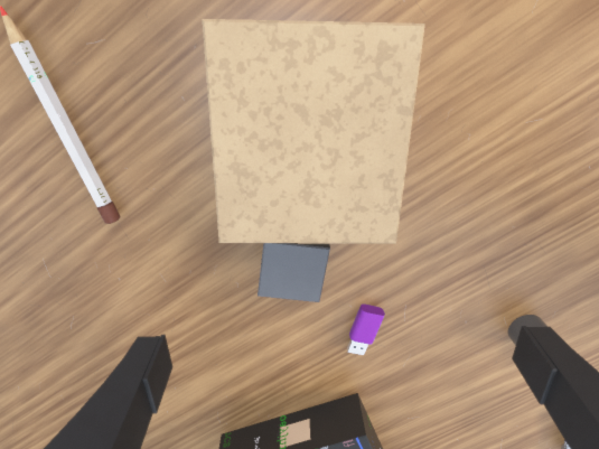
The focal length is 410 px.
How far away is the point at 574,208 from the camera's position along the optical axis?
0.251m

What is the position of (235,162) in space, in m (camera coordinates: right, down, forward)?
(-0.024, -0.023, 0.150)

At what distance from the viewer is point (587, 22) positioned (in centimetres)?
20.7

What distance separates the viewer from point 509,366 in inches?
11.99

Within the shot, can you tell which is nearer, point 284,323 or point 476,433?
point 284,323

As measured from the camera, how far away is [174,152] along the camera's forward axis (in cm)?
23.0

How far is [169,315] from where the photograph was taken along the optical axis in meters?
0.276

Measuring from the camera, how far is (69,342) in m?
0.284

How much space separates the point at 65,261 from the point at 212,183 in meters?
0.109

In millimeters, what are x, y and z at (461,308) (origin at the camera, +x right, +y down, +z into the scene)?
(112, 58, 281)

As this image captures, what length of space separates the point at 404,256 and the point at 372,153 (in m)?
0.128

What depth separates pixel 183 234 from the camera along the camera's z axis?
0.251 meters

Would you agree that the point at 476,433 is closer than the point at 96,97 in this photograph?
No

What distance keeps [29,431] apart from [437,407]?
0.321 meters

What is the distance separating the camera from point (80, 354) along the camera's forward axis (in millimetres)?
288

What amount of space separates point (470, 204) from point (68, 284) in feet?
0.851

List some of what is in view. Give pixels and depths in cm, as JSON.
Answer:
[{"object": "cube", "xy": [293, 270], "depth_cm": 22.3}, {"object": "plug", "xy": [365, 328], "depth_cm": 27.3}, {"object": "pencil", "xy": [59, 119], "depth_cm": 21.2}, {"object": "box", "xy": [310, 128], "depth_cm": 14.6}]

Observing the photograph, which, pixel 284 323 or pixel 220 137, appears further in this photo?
pixel 284 323
